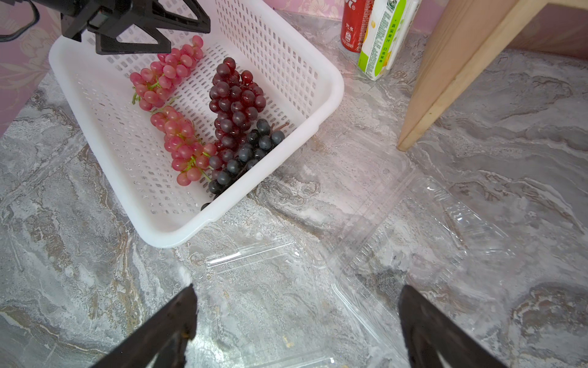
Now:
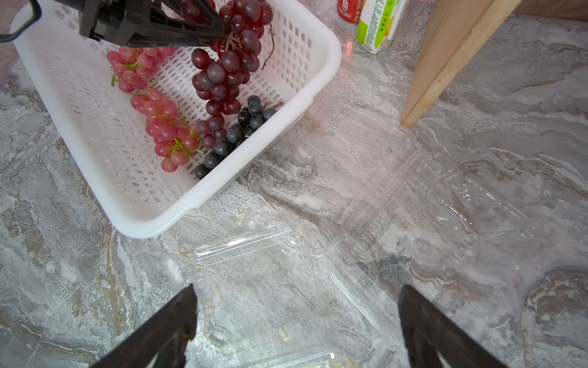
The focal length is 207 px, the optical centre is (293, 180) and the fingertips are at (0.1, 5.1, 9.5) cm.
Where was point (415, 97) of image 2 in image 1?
[410, 125]
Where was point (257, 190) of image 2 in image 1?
[264, 204]
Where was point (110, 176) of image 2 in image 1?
[135, 189]
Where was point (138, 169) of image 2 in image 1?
[158, 183]
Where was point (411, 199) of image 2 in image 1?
[406, 216]
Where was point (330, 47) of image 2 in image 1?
[334, 81]
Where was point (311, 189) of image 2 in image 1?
[314, 204]
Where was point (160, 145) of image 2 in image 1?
[177, 160]
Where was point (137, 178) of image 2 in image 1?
[158, 191]
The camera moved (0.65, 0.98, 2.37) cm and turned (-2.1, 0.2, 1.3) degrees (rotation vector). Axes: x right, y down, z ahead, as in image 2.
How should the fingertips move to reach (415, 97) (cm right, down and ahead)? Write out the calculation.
Match in image 1: (410, 125)
Lens distortion: small, but non-square pixels can throw off triangulation
Estimated depth ≈ 24.8 cm
Right of the camera ≈ 14.6 cm
Down from the camera ≈ -9.2 cm
Offset = (right, down, depth) − fingertips = (14.6, -9.2, 24.8) − (0.1, 5.1, 9.5) = (14.5, -14.3, 15.3) cm
Between the fingers? no
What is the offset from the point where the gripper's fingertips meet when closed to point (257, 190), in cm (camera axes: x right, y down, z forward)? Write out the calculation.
Match in image 1: (264, 204)
Lens distortion: small
Without the rotation = (264, 204) rotated by (2.1, -0.2, -1.3) degrees = (264, 197)
Parallax in x = 264 − 257 = 7 px, too small to triangulate
Estimated depth ≈ 28.5 cm
Right of the camera ≈ -5.1 cm
Down from the camera ≈ 1.3 cm
Offset = (right, down, depth) − fingertips = (-5.1, 1.3, 28.5) − (0.1, 5.1, 9.5) = (-5.2, -3.8, 19.0) cm
Between the fingers? no
